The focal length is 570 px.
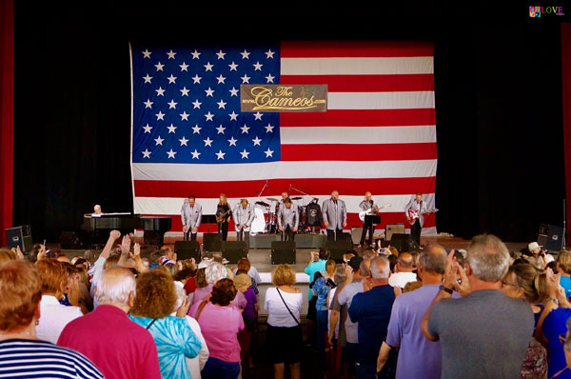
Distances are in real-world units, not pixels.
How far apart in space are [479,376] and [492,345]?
0.49ft

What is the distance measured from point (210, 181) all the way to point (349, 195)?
3.99m

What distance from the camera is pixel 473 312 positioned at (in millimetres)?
2502

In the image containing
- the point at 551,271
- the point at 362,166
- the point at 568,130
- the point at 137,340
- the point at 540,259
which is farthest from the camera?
the point at 362,166

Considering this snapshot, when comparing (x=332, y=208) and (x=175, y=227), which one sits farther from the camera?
(x=175, y=227)

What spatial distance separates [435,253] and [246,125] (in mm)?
13465

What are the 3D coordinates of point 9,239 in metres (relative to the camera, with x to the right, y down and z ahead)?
(-5.70, 1.03, 11.64)

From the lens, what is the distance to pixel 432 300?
308 cm

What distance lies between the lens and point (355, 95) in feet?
53.0

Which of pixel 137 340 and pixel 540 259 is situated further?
pixel 540 259

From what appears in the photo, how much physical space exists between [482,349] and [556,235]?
34.5 ft

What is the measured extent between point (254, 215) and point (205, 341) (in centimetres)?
946

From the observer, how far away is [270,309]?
16.2 feet

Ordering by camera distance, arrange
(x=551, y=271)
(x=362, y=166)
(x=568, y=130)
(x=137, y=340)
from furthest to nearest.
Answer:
1. (x=362, y=166)
2. (x=568, y=130)
3. (x=551, y=271)
4. (x=137, y=340)

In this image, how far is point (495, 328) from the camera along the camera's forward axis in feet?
8.17

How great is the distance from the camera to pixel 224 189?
16.2 metres

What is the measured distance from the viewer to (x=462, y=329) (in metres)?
2.50

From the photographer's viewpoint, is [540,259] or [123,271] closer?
[123,271]

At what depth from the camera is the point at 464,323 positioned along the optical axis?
2.50 meters

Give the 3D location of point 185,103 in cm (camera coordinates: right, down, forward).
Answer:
(-292, -250, 1641)

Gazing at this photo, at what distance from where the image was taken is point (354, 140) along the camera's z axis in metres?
16.1

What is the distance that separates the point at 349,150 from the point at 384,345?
13054mm

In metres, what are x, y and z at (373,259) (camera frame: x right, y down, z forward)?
(0.59, 0.47, 3.82)
